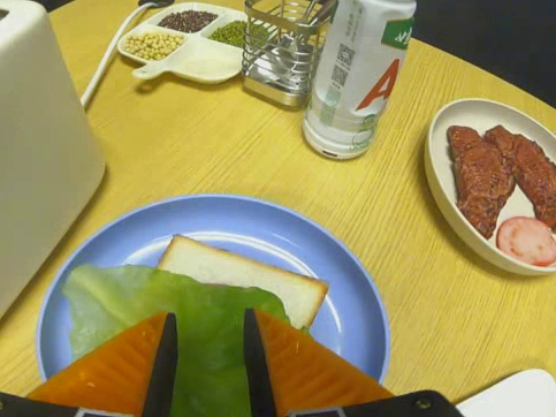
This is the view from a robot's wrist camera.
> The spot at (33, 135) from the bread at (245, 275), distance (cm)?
~15.2 cm
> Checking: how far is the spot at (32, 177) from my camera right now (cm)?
~17.8 cm
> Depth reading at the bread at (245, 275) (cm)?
~21.5 cm
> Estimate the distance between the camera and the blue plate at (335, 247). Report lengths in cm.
~22.9 cm
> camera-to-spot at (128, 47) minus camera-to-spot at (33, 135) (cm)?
~19.9 cm
